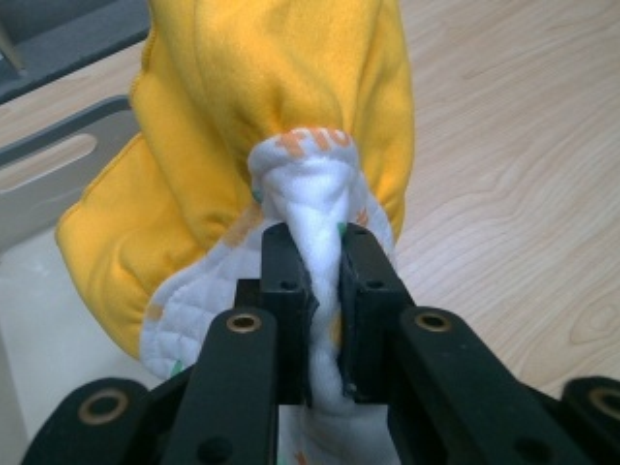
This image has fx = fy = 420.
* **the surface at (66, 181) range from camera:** 310 millimetres
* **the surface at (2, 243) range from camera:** 314 millimetres
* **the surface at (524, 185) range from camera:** 361 millimetres
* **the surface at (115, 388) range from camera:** 58 millimetres
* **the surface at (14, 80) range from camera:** 1174 millimetres
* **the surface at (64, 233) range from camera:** 176 millimetres
